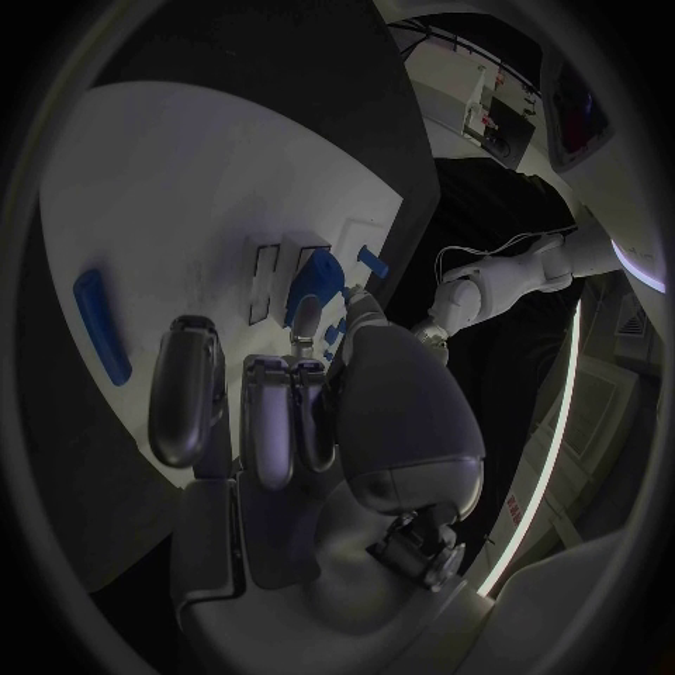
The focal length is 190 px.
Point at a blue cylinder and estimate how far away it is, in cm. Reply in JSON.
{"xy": [322, 274], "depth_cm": 14.2}
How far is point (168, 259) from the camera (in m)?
0.075
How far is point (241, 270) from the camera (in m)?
0.123
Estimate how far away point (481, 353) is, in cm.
88.6
